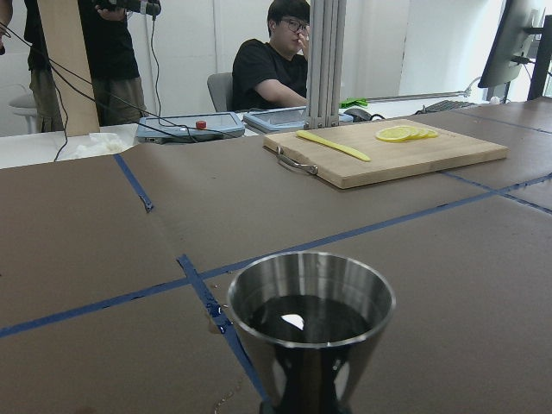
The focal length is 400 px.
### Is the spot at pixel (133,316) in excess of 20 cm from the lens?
yes

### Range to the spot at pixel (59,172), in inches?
approximately 22.8 in

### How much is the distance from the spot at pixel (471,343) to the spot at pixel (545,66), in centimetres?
approximately 130.7 cm

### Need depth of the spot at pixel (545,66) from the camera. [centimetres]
approximately 123.6 cm

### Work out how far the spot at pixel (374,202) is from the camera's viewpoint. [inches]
approximately 19.2 in

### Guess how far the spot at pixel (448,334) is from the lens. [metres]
approximately 0.280 m

